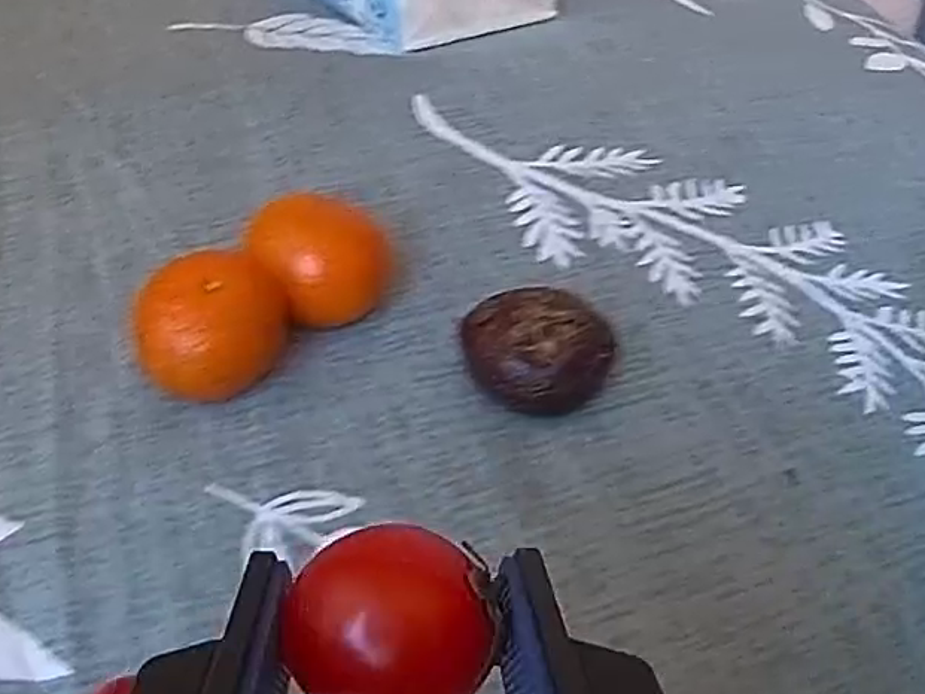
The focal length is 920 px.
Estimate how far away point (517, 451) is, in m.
0.230
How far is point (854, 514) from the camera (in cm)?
21.5
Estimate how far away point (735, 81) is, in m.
0.386
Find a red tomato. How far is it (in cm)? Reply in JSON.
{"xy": [391, 621], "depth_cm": 10.5}
